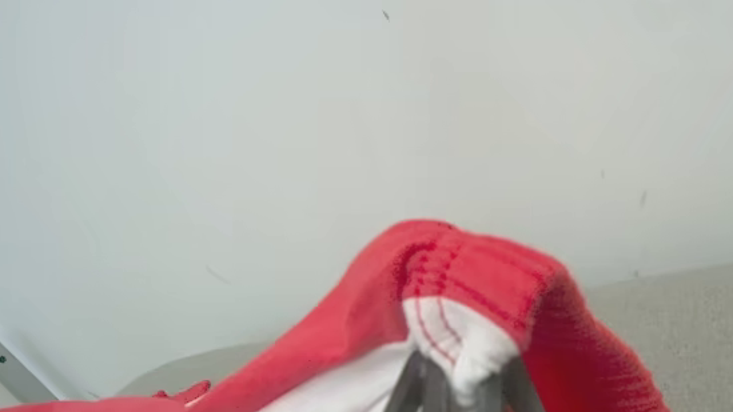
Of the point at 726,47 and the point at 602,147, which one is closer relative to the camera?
the point at 726,47

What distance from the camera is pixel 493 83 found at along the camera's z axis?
62.2 centimetres

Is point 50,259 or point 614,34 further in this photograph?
point 50,259

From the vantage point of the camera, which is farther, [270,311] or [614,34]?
[270,311]

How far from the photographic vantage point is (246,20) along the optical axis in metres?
0.706

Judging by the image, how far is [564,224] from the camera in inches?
26.04

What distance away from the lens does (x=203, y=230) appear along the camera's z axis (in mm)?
882

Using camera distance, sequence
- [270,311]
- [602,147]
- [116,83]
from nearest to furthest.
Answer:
[602,147]
[116,83]
[270,311]

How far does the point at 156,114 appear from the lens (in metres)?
0.817

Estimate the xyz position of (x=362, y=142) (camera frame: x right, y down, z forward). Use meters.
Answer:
(-0.002, -0.066, 0.716)

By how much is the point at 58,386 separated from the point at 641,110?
3.575ft

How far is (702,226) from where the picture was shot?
23.59 inches

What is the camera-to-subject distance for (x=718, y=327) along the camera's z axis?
1.318 ft

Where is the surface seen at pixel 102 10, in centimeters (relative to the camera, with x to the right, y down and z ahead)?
(-27.1, -20.2, 77.4)

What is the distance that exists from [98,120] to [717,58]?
692 millimetres

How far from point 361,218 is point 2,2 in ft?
1.500

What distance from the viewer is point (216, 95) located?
30.22 inches

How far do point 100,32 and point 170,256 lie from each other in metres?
0.292

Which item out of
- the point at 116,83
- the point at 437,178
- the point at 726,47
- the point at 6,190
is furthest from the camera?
the point at 6,190

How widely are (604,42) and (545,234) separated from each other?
0.674 feet

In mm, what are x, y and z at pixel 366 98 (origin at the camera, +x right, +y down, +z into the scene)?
(3, -107, 689)

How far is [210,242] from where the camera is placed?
34.96 inches

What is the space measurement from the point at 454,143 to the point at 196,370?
359 mm
